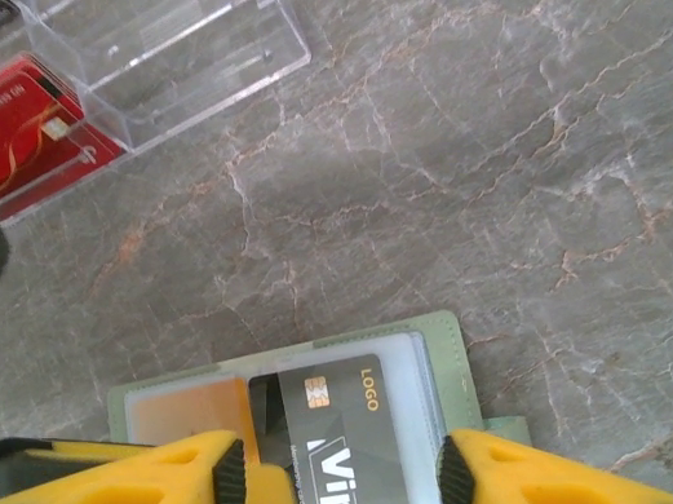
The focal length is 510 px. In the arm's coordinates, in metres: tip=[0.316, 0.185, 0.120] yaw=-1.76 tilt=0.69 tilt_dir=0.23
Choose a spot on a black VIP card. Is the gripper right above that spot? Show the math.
Black VIP card: at (342, 460)
Where the gripper would land: (425, 400)
Error right in the picture: about -0.032 m
Error up in the picture: about -0.023 m
Picture right, in the arm's axes = (cos(yaw), sin(yaw)) = (cos(-1.76), sin(-1.76)) = (-0.188, -0.982)
Picture up, in the arm's axes = (-sin(yaw), cos(yaw)) = (0.982, -0.188)
Move = error right * picture right + error up * picture up = -0.032 * (-0.188, -0.982) + (-0.023) * (0.982, -0.188) = (-0.017, 0.036) m
Target = tip + move = (0.316, 0.185) + (-0.017, 0.036) = (0.299, 0.221) m
Length of the move = sqrt((-0.017)^2 + 0.036^2) = 0.040 m
Lined up (within 0.02 m)? 0.040 >= 0.02, so no
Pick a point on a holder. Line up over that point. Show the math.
Holder: at (446, 350)
Where the gripper would land: (425, 400)
Error right in the picture: about 0.007 m
Error up in the picture: about 0.018 m
Picture right, in the arm's axes = (cos(yaw), sin(yaw)) = (cos(-1.76), sin(-1.76)) = (-0.188, -0.982)
Picture up, in the arm's axes = (-sin(yaw), cos(yaw)) = (0.982, -0.188)
Move = error right * picture right + error up * picture up = 0.007 * (-0.188, -0.982) + 0.018 * (0.982, -0.188) = (0.016, -0.010) m
Target = tip + move = (0.316, 0.185) + (0.016, -0.010) = (0.332, 0.175) m
Length of the move = sqrt(0.016^2 + (-0.010)^2) = 0.019 m
Lined up to begin with (within 0.02 m)? 0.019 < 0.02, so yes
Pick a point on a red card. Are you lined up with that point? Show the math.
Red card: at (0, 151)
Where the gripper would land: (425, 400)
Error right in the picture: about -0.189 m
Error up in the picture: about 0.107 m
Picture right, in the arm's axes = (cos(yaw), sin(yaw)) = (cos(-1.76), sin(-1.76)) = (-0.188, -0.982)
Picture up, in the arm's axes = (-sin(yaw), cos(yaw)) = (0.982, -0.188)
Move = error right * picture right + error up * picture up = -0.189 * (-0.188, -0.982) + 0.107 * (0.982, -0.188) = (0.141, 0.165) m
Target = tip + move = (0.316, 0.185) + (0.141, 0.165) = (0.457, 0.350) m
Length of the move = sqrt(0.141^2 + 0.165^2) = 0.217 m
Lined up (within 0.02 m)? 0.217 >= 0.02, so no
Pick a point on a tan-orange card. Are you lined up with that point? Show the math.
Tan-orange card: at (182, 411)
Where the gripper would land: (425, 400)
Error right in the picture: about -0.103 m
Error up in the picture: about -0.009 m
Picture right, in the arm's axes = (cos(yaw), sin(yaw)) = (cos(-1.76), sin(-1.76)) = (-0.188, -0.982)
Picture up, in the arm's axes = (-sin(yaw), cos(yaw)) = (0.982, -0.188)
Move = error right * picture right + error up * picture up = -0.103 * (-0.188, -0.982) + (-0.009) * (0.982, -0.188) = (0.011, 0.103) m
Target = tip + move = (0.316, 0.185) + (0.011, 0.103) = (0.327, 0.288) m
Length of the move = sqrt(0.011^2 + 0.103^2) = 0.104 m
Lined up (within 0.02 m)? 0.104 >= 0.02, so no
